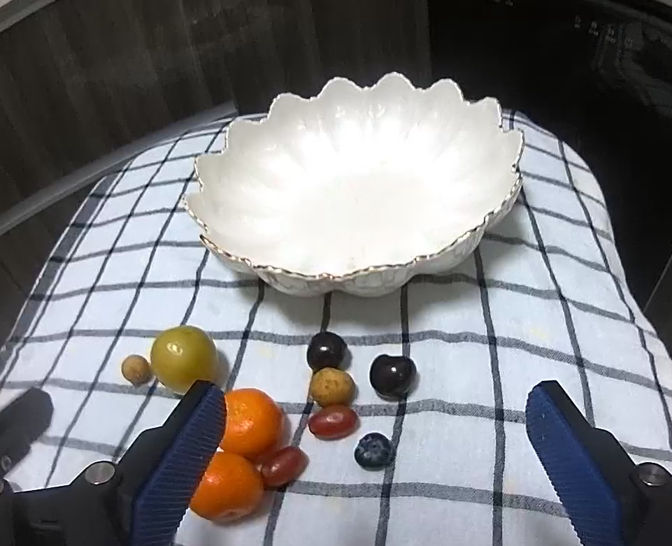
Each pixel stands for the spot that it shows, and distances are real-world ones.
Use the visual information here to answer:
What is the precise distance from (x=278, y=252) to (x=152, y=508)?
0.299m

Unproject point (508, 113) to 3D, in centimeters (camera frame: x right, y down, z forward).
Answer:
(20.3, -19.2, 46.2)

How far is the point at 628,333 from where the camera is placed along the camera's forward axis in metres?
0.246

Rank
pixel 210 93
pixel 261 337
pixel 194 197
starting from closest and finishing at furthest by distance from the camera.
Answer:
pixel 261 337 → pixel 194 197 → pixel 210 93

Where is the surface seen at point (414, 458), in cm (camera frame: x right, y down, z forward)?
(4.4, 10.8, 23.2)

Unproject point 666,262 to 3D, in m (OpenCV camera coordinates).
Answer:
(0.441, -0.012, 0.455)

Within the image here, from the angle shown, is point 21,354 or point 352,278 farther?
point 21,354

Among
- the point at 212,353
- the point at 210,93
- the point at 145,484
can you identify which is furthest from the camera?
the point at 210,93

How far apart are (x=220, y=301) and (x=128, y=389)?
10.5 centimetres

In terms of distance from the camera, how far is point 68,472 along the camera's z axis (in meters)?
0.252

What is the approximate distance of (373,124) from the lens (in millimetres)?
439

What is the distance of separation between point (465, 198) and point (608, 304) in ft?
0.500

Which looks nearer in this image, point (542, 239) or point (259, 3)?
point (542, 239)

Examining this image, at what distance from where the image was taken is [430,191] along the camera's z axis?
0.386 m

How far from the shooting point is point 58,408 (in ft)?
0.961

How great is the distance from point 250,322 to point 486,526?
0.720ft

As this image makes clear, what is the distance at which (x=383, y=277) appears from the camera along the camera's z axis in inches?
10.21

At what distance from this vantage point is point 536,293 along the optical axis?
290mm

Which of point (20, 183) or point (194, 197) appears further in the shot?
point (20, 183)

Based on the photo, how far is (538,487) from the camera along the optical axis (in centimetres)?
20.0

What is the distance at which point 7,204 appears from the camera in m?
0.645

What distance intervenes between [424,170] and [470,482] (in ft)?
0.952

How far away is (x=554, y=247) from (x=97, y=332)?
1.300ft
